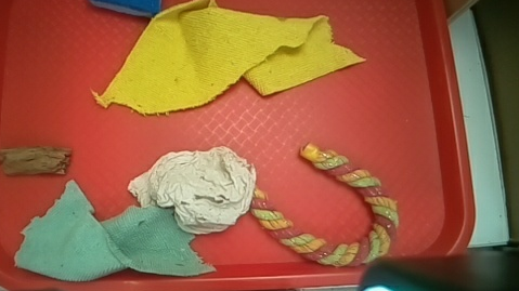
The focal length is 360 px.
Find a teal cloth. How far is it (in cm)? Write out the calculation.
Location: (67, 246)
Opposite edges: (32, 220), (206, 272)
Size in pixels = √((206 - 32)² + (272 - 220)²) = 182 px
True size ≈ 14.7 cm
Distance from the camera = focal length × true size / size in pixels = 360 × 14.7 / 182 = 29.1 cm
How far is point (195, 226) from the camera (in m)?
0.261
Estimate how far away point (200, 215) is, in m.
0.251
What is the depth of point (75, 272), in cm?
26.2
